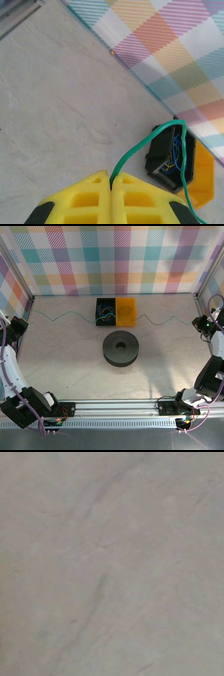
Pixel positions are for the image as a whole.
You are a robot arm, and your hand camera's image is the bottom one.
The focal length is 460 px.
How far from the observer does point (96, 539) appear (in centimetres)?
33.0

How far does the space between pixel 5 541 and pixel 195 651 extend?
0.201m

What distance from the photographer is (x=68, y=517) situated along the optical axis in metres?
0.350

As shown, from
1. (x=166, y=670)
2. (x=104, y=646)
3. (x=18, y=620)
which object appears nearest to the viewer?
(x=166, y=670)

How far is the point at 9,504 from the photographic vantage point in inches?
15.61

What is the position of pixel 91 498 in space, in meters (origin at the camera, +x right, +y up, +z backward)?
(-0.015, 0.049, -0.337)

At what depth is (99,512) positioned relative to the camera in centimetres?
33.1

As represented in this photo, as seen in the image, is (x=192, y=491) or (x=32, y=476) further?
(x=32, y=476)

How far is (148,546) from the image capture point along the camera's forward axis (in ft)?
0.988

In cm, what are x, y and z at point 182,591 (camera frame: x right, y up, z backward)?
(4.4, -1.6, -28.2)

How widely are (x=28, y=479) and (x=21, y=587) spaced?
0.093 metres

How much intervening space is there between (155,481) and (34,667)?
170 mm

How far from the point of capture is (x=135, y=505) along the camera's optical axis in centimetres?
31.2

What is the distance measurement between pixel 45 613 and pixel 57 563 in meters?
0.040

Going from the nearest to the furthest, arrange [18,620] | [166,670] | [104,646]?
[166,670] < [104,646] < [18,620]

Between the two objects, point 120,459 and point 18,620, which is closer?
point 120,459

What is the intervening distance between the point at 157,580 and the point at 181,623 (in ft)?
0.105

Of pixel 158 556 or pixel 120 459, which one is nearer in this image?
pixel 158 556

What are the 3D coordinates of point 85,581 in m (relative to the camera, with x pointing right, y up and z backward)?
(-0.019, -0.013, -0.331)

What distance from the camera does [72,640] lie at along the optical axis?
33.3 centimetres

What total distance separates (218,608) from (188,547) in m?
0.042

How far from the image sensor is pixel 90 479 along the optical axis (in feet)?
1.116

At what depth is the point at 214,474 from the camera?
27.8cm
